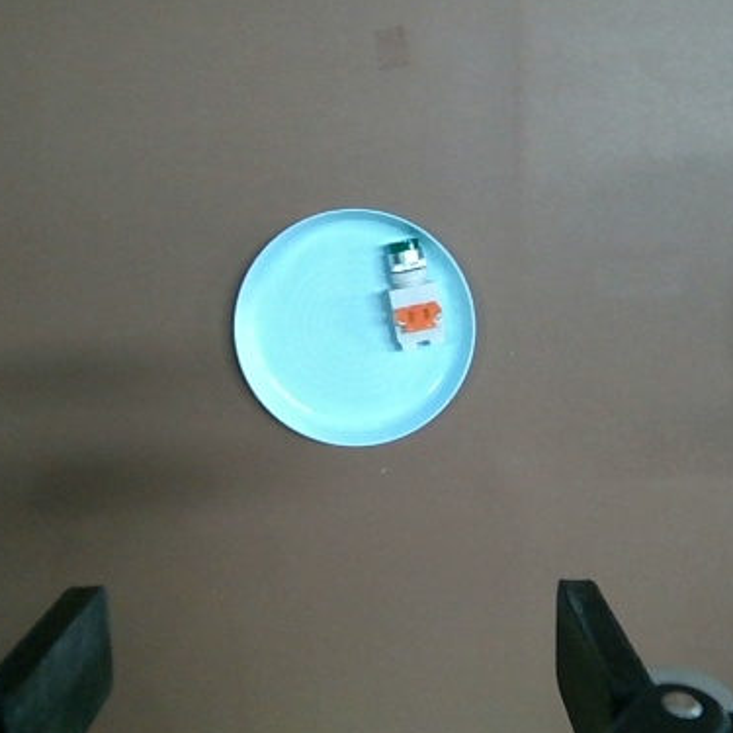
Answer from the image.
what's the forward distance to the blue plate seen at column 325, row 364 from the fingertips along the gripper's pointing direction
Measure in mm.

432 mm along the approach axis.

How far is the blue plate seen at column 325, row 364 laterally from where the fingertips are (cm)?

Roughly 3.8 cm left for the blue plate seen at column 325, row 364.

